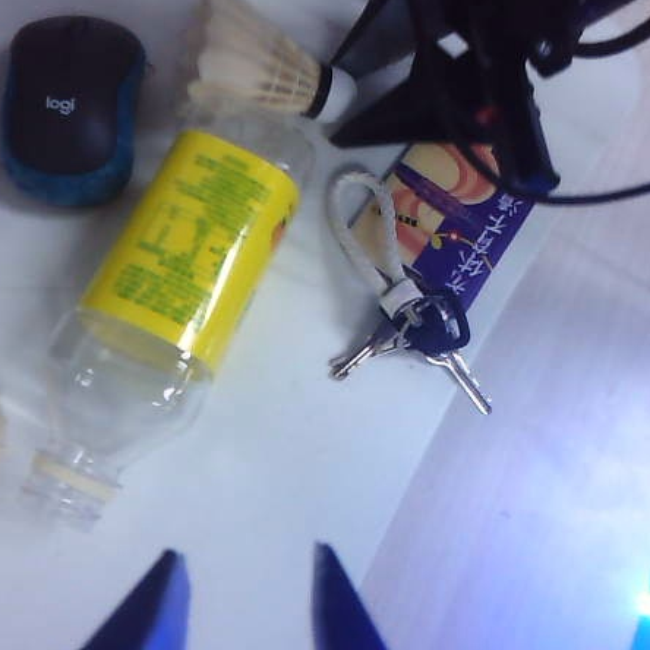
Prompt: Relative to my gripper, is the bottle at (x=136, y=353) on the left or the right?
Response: Looks like left.

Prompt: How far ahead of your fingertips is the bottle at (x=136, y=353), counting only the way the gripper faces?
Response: 12.9cm along the approach axis.

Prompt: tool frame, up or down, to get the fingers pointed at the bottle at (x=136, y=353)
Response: It's down.

